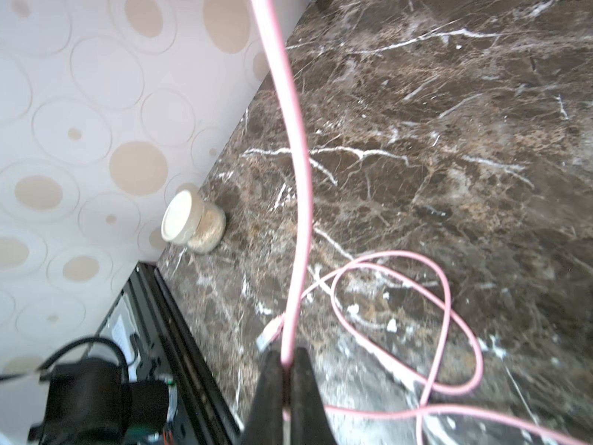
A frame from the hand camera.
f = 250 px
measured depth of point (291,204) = 357 millimeters
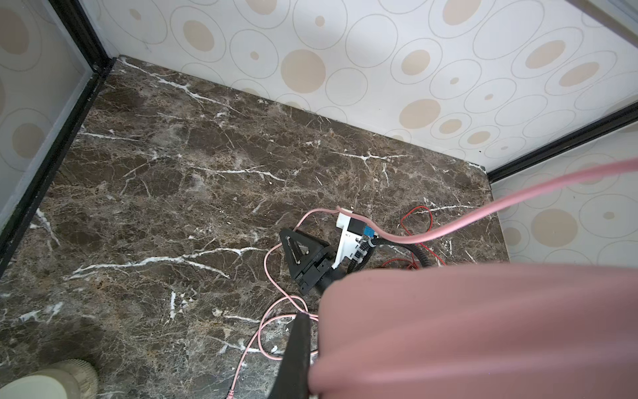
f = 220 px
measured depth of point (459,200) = 697 millimeters
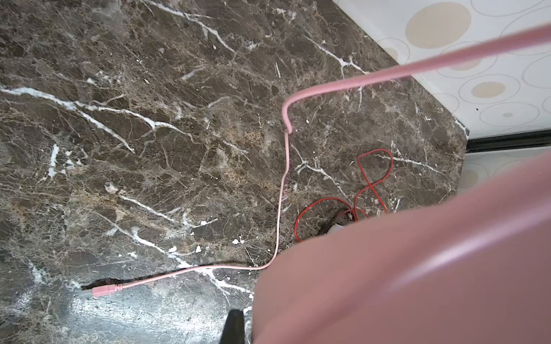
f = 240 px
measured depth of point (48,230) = 275 millimeters
